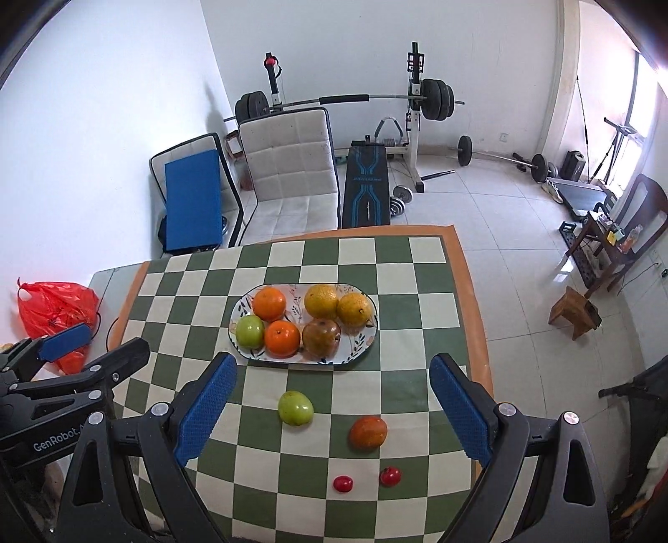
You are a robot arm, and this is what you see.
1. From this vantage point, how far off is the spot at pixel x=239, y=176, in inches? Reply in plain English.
Roughly 76.8 in.
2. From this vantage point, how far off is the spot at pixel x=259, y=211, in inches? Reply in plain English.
Roughly 45.5 in.
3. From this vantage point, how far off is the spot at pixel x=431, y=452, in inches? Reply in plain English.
Roughly 12.7 in.
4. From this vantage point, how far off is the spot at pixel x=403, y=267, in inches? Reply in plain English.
Roughly 20.6 in.
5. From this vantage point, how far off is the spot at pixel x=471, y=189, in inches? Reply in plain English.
Roughly 69.0 in.
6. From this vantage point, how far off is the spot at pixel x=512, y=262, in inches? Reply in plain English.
Roughly 52.6 in.
